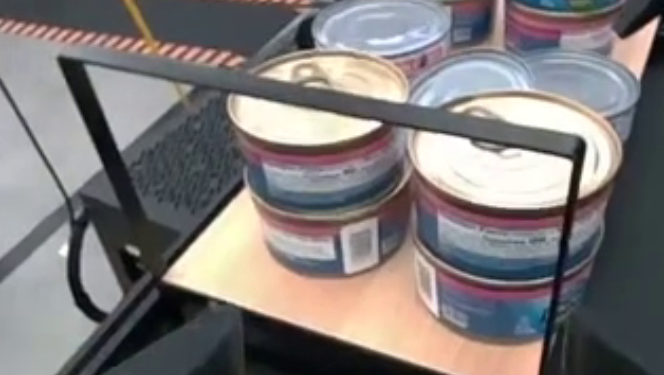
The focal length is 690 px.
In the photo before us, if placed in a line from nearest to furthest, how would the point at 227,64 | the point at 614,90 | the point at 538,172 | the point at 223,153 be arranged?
the point at 538,172 < the point at 614,90 < the point at 223,153 < the point at 227,64

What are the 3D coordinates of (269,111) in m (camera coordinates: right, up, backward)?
(-0.029, 0.035, -0.321)

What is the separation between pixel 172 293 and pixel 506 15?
0.31 m

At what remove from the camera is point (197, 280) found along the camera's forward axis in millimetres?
357

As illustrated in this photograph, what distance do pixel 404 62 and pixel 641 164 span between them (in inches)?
7.55

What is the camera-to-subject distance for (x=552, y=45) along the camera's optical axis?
1.584ft

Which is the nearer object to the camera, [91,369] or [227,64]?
[91,369]

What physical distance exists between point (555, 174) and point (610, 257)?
0.16 m

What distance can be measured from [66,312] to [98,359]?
1.30m

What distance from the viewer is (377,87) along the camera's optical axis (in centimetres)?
33.5

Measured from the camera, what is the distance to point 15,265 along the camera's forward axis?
1.69 metres

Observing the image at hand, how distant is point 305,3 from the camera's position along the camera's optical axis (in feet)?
8.91

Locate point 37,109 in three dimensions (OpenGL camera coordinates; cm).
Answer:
(-97.9, 25.8, -230.4)

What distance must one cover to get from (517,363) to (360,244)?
91 mm

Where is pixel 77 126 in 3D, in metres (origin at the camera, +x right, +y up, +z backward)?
(-0.803, 0.192, -2.187)

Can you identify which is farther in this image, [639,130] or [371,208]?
[639,130]

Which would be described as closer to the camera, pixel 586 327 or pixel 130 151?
pixel 586 327

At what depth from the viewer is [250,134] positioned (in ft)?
1.00

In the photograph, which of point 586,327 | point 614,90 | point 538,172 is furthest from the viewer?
point 614,90

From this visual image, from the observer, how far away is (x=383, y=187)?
1.065ft

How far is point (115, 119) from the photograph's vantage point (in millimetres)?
2201

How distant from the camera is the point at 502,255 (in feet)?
0.87

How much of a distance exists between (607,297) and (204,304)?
223 millimetres
